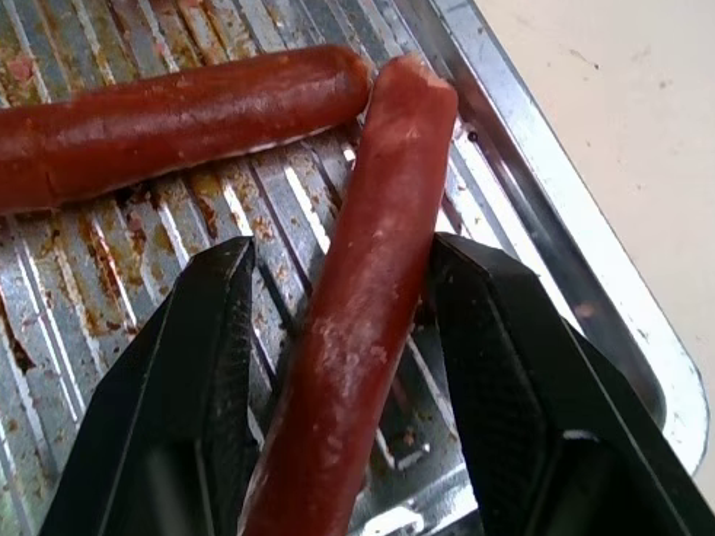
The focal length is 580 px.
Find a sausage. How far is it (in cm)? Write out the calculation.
Location: (306, 477)
Opposite edges: (311, 301), (407, 331)
Size in pixels = sqrt((407 - 311)^2 + (331 - 301)^2) = 101 px
Physical size ≈ 1.7 cm
Distance from the camera = focal length * physical size / size in pixels = 580 * 1.7 / 101 = 9.8 cm
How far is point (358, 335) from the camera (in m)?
0.095
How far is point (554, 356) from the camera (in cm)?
6.4
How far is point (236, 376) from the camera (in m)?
0.079
